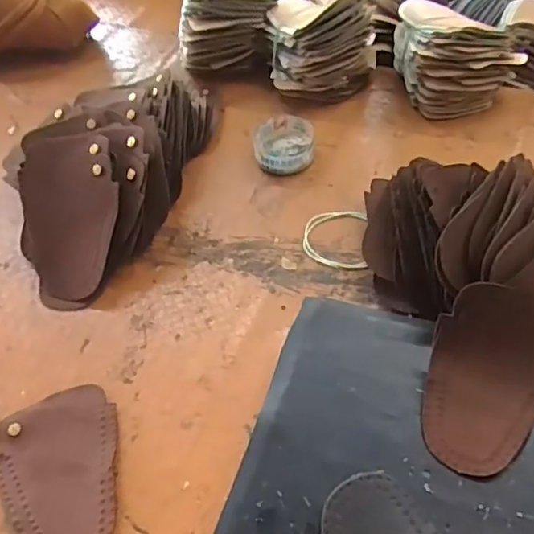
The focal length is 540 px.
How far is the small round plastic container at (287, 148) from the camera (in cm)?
58.5
